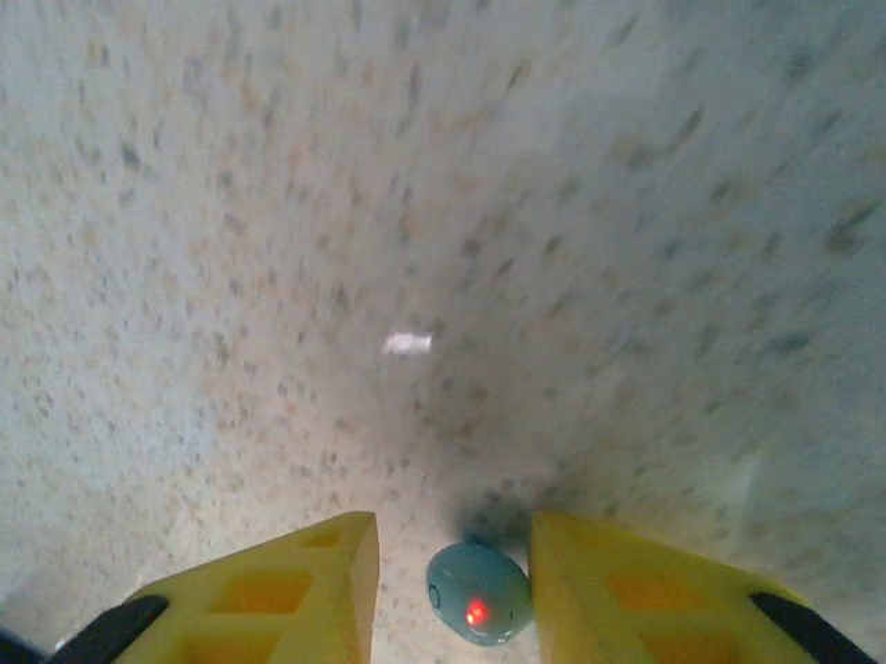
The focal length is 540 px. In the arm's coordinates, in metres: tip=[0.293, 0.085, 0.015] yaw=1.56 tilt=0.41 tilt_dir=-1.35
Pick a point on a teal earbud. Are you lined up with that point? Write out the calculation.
Teal earbud: pixel (478, 591)
Going straight down, the gripper lands at: (469, 505)
Offset right in the picture ≈ 0.005 m
Offset up in the picture ≈ -0.010 m
Picture right, in the arm's axes = (cos(yaw), sin(yaw)) = (cos(1.56), sin(1.56)) = (0.011, 1.000)
Picture up, in the arm's axes = (-sin(yaw), cos(yaw)) = (-1.000, 0.011)
Move = offset right × picture right + offset up × picture up = 0.005 × (0.011, 1.000) + (-0.010) × (-1.000, 0.011) = (0.010, 0.005) m
New position = tip + move = (0.293, 0.085) + (0.010, 0.005) = (0.303, 0.090) m
Distance to move = √(0.010² + 0.005²) = 0.011 m
Lined up (within 0.02 m)? 0.011 < 0.02, so yes
